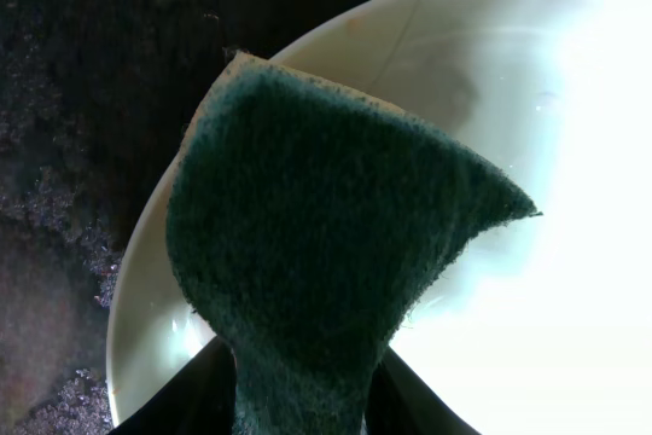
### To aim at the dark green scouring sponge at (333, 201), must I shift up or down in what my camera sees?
up

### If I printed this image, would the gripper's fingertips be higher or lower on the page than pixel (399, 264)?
lower

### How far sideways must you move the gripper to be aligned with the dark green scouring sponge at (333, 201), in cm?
right by 0.7 centimetres

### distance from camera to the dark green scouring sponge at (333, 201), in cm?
6.9 centimetres

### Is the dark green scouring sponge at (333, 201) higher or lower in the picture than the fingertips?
higher

